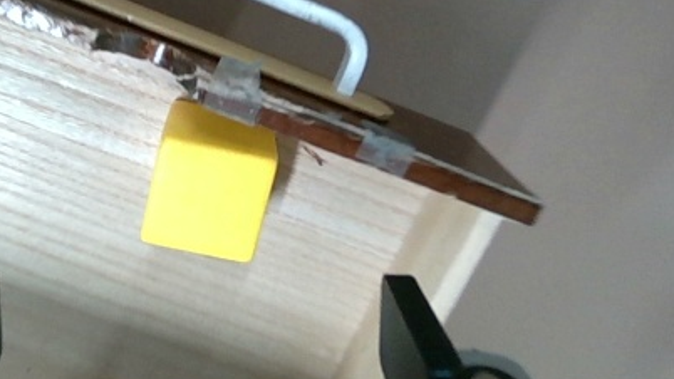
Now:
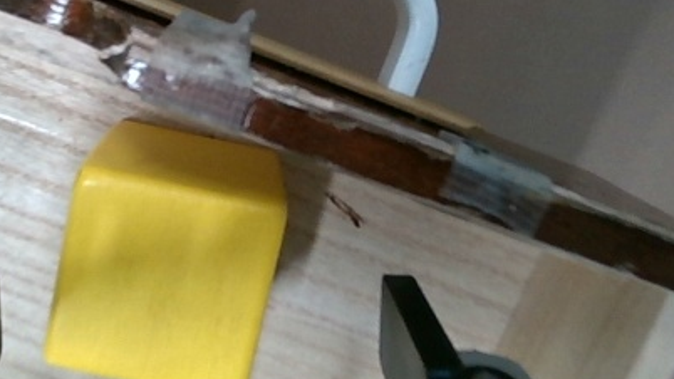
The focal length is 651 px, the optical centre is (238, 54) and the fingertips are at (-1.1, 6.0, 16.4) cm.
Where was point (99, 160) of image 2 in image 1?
[170, 130]
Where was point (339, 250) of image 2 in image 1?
[309, 179]
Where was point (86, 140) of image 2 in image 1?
[153, 111]
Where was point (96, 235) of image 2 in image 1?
[171, 174]
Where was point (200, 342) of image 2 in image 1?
[226, 232]
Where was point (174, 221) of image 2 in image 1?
[215, 167]
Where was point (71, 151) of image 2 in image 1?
[143, 118]
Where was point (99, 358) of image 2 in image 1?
[173, 238]
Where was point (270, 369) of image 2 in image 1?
[265, 250]
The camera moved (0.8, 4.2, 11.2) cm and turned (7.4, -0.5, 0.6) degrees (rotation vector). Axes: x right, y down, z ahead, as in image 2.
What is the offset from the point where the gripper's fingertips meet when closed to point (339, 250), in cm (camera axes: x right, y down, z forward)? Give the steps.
In image 1: (309, 179)
Lens distortion: small
Corrected for the turn = (309, 179) rotated by (-7.4, 0.5, -0.6) degrees = (319, 268)
Disparity in x = 319 - 339 = -20 px
Pixels from centre = 319 - 238 = 81 px
Depth = (focal length * move right - pixels from centre * move ahead) / disparity = (651 * 0.8 - 81 * 11.2) / (-20) = (520.8 - 907.2) / (-20) = -386.4 / (-20) = 19.3 cm
Right of the camera = (x - centre x) * depth / focal length = (339 - 238) * 19.3 / 651 = 3.0 cm
Down from the camera = (y - centre y) * depth / focal length = (250 - 54) * 19.3 / 651 = 5.8 cm
Offset = (right, down, depth) - fingertips = (3.0, 5.8, 19.3) - (-1.1, 6.0, 16.4) = (4.1, -0.2, 2.9) cm
Between the fingers? no
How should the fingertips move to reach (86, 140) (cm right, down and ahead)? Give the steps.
In image 1: (153, 111)
Lens distortion: small
Corrected for the turn = (153, 111) rotated by (-7.4, 0.5, -0.6) degrees = (158, 198)
Disparity in x = 158 - 86 = 72 px
Pixels from centre = 158 - 238 = -80 px
Depth = (focal length * move right - pixels from centre * move ahead) / disparity = (651 * 0.8 - (-80) * 11.2) / 72 = (520.8 - (-896)) / 72 = 1416.8 / 72 = 19.7 cm
Right of the camera = (x - centre x) * depth / focal length = (86 - 238) * 19.7 / 651 = -4.6 cm
Down from the camera = (y - centre y) * depth / focal length = (140 - 54) * 19.7 / 651 = 2.6 cm
Offset = (right, down, depth) - fingertips = (-4.6, 2.6, 19.7) - (-1.1, 6.0, 16.4) = (-3.5, -3.4, 3.3) cm
Between the fingers? no
